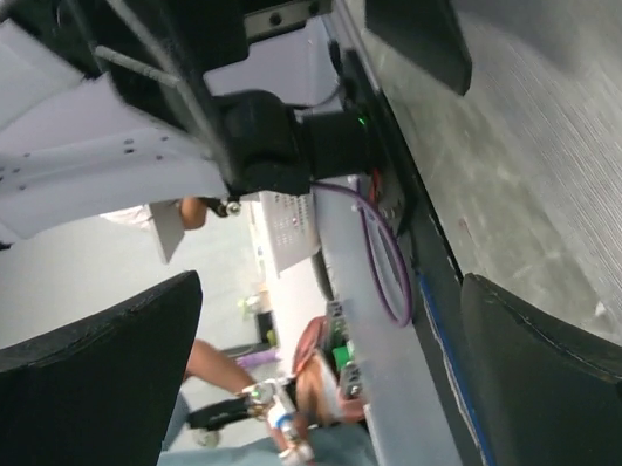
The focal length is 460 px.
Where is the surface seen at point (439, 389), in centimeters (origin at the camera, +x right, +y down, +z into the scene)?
(10.7, 13.0, 37.7)

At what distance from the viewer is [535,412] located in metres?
0.09

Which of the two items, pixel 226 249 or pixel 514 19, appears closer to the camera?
pixel 514 19

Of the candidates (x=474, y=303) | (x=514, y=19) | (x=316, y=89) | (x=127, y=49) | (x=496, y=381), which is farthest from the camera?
(x=316, y=89)

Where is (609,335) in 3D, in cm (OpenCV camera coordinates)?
(11.9, 4.1, 17.4)

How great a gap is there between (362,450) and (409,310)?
0.68 meters

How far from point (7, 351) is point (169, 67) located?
10.5 centimetres

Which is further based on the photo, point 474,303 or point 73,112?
point 73,112

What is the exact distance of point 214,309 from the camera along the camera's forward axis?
105.27 inches

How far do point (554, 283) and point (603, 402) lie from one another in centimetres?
15.6

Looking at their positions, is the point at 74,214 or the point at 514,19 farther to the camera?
the point at 74,214

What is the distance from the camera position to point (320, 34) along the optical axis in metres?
0.61

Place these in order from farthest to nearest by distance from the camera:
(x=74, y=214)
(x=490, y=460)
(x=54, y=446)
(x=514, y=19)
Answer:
(x=74, y=214) → (x=490, y=460) → (x=514, y=19) → (x=54, y=446)

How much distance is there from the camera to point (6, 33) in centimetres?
26.1

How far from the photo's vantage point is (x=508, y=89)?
0.21m

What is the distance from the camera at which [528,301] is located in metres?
0.23

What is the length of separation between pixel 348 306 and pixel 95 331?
2.351 feet

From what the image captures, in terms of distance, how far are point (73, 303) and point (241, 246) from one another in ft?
3.19

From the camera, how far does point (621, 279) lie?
0.16m

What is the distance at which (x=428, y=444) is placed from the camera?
1.463 feet

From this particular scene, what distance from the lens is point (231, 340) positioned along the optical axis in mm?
2643

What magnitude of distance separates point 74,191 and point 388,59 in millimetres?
276

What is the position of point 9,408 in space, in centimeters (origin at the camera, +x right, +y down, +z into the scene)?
(-4.4, 2.6, 7.0)
